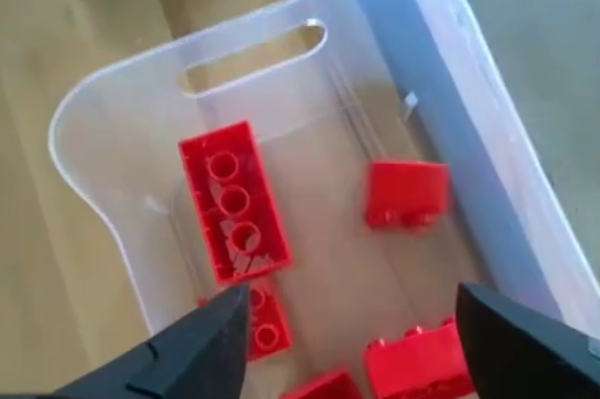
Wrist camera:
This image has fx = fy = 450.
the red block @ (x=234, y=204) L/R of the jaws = left
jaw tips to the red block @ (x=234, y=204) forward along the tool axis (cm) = 8.3
